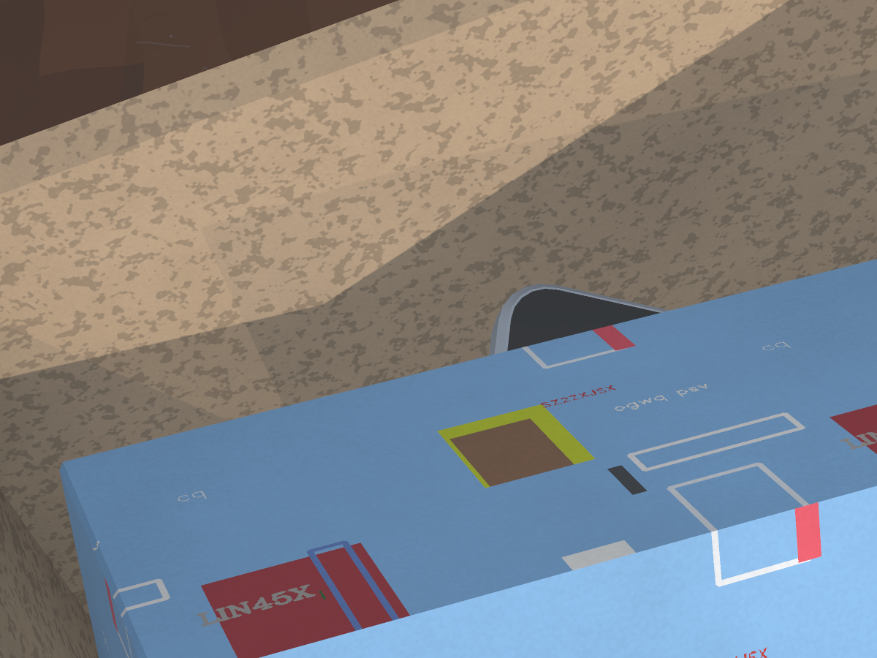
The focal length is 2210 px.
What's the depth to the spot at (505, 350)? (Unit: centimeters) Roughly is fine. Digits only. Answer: 40
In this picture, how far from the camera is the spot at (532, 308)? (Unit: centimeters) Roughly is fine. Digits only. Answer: 41
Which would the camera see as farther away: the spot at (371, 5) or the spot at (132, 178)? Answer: spot at (371, 5)
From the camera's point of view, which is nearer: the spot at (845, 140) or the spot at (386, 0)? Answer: spot at (845, 140)
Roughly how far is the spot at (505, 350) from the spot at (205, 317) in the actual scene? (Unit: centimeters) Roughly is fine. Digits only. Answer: 6
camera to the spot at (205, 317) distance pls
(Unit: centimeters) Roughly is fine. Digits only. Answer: 43
